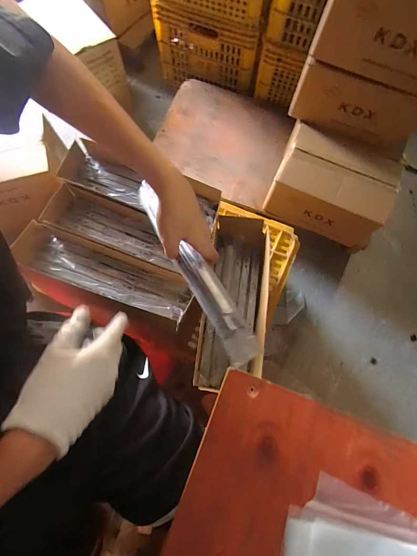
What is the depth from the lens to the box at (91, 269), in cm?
50.8
